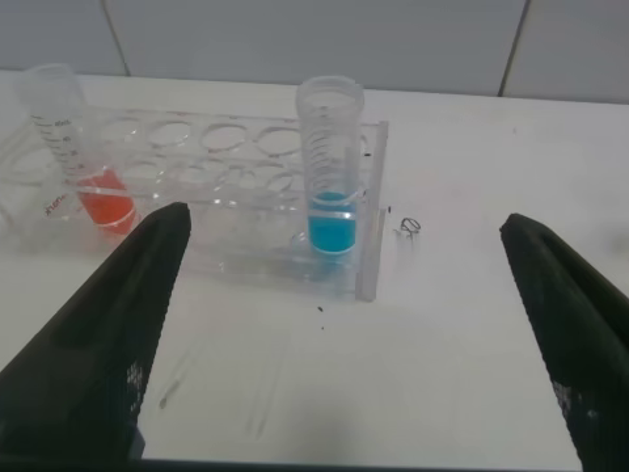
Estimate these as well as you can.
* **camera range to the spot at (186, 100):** 44.4 cm
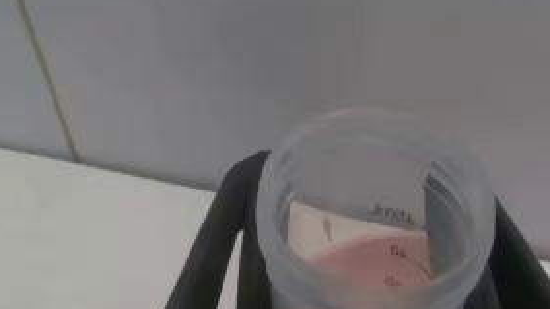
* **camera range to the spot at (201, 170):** 36.7 cm
